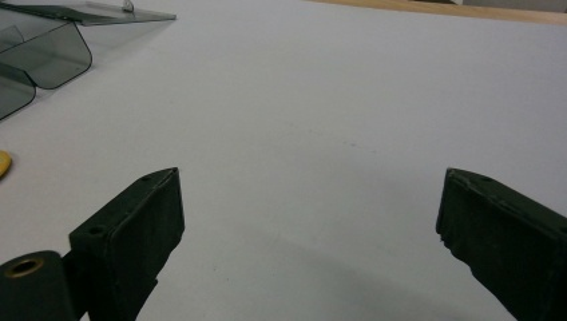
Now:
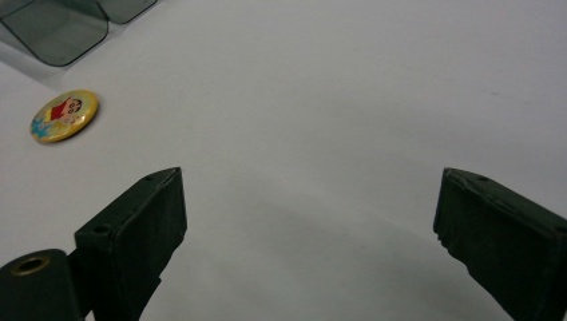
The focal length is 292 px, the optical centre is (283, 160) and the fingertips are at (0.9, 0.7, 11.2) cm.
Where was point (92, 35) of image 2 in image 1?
[19, 99]
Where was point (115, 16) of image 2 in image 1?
[43, 83]
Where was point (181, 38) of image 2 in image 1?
[104, 101]
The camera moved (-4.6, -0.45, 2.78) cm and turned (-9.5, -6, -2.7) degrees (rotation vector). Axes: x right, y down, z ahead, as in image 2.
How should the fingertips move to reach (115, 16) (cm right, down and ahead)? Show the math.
Match in image 1: (43, 83)
Lens distortion: small
With the camera's turn undone = (43, 83) rotated by (9.5, 6, 2.7) degrees = (83, 26)
Shift in x = 83 - 115 = -32 px
Pixels from centre = 83 - 283 = -200 px
Depth = (focal length * move right - pixels from centre * move ahead) / shift = (292 * (-4.6) - (-200) * 2.78) / (-32) = (-1343.2 - (-556)) / (-32) = -787.2 / (-32) = 24.6 cm
Right of the camera ≈ -14.3 cm
Down from the camera ≈ -12.2 cm
Offset = (right, down, depth) - fingertips = (-14.3, -12.2, 24.6) - (0.9, 0.7, 11.2) = (-15.2, -12.9, 13.4) cm
Between the fingers? no
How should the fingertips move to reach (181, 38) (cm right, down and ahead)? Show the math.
Match in image 1: (104, 101)
Lens distortion: small
With the camera's turn undone = (104, 101) rotated by (9.5, 6, 2.7) degrees = (140, 46)
Shift in x = 140 - 181 = -41 px
Pixels from centre = 140 - 283 = -143 px
Depth = (focal length * move right - pixels from centre * move ahead) / shift = (292 * (-4.6) - (-143) * 2.78) / (-41) = (-1343.2 - (-397.54)) / (-41) = -945.66 / (-41) = 23.1 cm
Right of the camera = (x - centre x) * depth / focal length = (181 - 283) * 23.1 / 292 = -8.1 cm
Down from the camera = (y - centre y) * depth / focal length = (38 - 160) * 23.1 / 292 = -9.7 cm
Offset = (right, down, depth) - fingertips = (-8.1, -9.7, 23.1) - (0.9, 0.7, 11.2) = (-9.0, -10.4, 11.9) cm
Between the fingers? no
